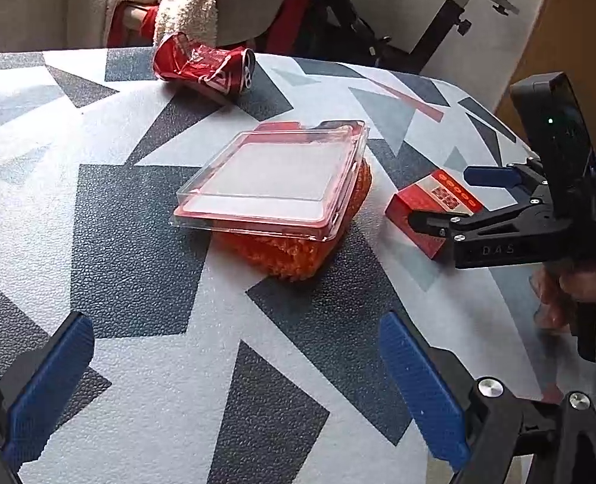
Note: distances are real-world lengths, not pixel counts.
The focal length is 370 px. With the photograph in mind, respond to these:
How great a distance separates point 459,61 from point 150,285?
1333 millimetres

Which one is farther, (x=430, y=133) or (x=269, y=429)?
(x=430, y=133)

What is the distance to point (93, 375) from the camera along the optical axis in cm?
15.3

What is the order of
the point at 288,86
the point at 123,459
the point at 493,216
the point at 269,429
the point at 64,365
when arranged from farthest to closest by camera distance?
1. the point at 288,86
2. the point at 493,216
3. the point at 269,429
4. the point at 123,459
5. the point at 64,365

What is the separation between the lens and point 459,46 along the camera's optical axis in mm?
1097

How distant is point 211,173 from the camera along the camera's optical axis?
0.251 meters

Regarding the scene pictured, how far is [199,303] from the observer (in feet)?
0.658

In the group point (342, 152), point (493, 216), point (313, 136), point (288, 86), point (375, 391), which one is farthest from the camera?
point (288, 86)

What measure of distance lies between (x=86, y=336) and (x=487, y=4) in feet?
4.601

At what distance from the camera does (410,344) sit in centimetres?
10.3

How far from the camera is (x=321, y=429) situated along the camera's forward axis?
17.2 centimetres

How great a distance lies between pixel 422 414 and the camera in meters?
0.090

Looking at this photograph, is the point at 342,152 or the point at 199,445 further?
the point at 342,152

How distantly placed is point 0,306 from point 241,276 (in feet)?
0.482

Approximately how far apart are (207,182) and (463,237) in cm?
17.0

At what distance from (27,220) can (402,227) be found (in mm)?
279

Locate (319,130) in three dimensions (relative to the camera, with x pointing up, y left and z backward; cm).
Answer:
(9.0, -1.9, -28.8)

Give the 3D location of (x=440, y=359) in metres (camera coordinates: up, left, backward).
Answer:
(-0.033, -0.040, -0.093)

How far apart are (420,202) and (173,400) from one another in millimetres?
227

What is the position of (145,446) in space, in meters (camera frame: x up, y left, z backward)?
(-0.097, 0.066, -0.141)

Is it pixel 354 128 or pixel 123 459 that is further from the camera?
pixel 354 128

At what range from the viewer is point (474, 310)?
25.5 centimetres

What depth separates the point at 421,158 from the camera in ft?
1.259
